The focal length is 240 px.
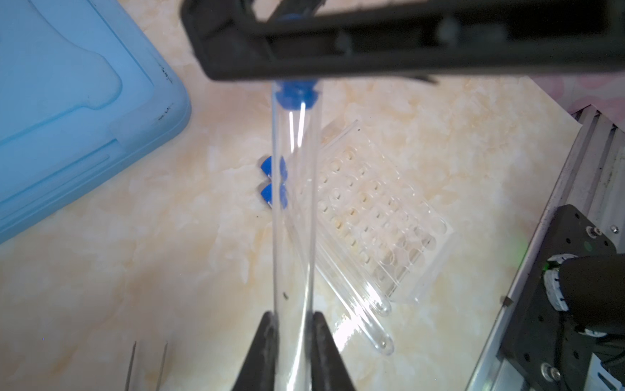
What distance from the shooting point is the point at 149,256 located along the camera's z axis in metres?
0.174

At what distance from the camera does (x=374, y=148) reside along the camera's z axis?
0.874ft

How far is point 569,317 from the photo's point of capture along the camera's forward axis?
10.05 inches

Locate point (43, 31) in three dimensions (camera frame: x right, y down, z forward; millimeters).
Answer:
(-234, -134, 184)

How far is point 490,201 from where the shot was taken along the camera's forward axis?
29.2 cm

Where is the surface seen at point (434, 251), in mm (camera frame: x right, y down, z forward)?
(119, 51, 250)

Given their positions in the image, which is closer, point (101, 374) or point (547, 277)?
point (101, 374)

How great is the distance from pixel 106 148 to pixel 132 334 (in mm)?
130

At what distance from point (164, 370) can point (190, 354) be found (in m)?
0.017

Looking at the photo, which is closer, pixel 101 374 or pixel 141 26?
pixel 101 374

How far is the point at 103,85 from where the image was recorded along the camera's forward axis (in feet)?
0.611

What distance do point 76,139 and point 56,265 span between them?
8.8 cm

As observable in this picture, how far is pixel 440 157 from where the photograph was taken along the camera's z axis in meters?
0.290

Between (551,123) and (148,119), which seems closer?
(148,119)

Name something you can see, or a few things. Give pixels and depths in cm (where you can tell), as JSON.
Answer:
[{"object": "table", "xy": [143, 252], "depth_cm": 17.4}, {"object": "clear rack", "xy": [376, 212]}, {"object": "held tube", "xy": [294, 216]}]

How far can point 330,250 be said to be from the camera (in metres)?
0.217

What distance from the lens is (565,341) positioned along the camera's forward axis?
248mm

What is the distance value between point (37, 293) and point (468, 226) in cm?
37.2
